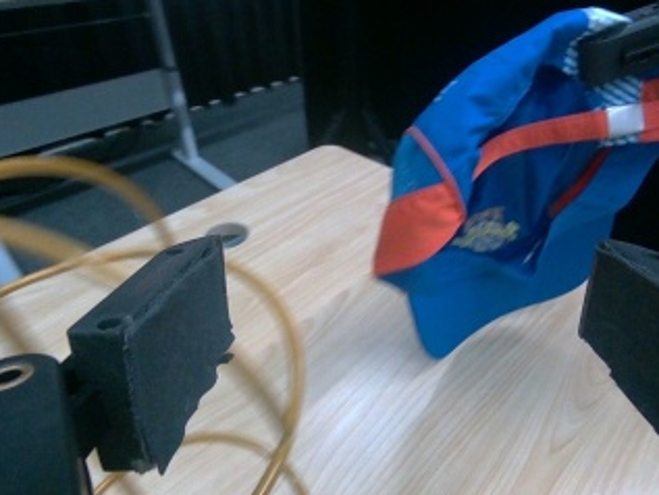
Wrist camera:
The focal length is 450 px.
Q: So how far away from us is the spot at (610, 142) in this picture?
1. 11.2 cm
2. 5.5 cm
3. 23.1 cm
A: 3
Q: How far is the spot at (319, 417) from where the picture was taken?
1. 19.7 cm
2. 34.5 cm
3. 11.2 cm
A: 2
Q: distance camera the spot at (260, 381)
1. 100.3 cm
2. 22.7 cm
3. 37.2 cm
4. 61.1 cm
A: 3
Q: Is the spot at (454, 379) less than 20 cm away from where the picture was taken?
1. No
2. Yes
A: 1
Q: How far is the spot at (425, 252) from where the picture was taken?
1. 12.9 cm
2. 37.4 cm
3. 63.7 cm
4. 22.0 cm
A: 4
